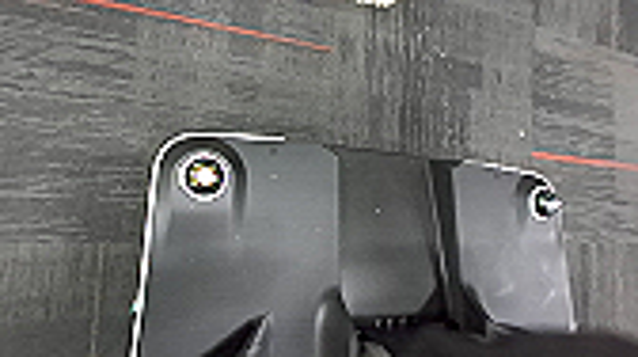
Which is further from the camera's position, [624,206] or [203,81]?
[624,206]

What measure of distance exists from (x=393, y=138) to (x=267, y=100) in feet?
1.015

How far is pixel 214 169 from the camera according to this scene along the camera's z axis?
40.3cm

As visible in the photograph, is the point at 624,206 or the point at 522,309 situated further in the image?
the point at 624,206

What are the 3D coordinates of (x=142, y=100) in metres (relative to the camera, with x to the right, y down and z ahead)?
(-0.316, -0.160, 0.623)

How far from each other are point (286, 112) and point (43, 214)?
18.46 inches

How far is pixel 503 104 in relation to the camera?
0.942 m

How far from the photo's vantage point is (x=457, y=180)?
1.764 feet

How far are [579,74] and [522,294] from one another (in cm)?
89.4

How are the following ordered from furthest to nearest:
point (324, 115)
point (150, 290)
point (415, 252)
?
point (324, 115)
point (415, 252)
point (150, 290)

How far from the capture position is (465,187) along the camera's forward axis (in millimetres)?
536

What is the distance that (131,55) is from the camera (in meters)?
0.620

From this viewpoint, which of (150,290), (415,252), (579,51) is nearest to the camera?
(150,290)

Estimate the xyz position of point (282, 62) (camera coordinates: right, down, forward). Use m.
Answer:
(-0.067, -0.267, 0.723)

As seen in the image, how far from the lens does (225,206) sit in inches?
15.94

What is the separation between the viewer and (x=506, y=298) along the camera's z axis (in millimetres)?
525

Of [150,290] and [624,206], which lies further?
[624,206]

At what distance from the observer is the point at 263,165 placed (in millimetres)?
425

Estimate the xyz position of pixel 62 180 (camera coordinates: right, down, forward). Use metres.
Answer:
(-0.426, -0.013, 0.573)

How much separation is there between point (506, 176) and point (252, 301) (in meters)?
0.457

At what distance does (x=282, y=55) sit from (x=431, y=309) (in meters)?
0.567

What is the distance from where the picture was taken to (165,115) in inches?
25.01

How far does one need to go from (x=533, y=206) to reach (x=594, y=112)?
77.8cm
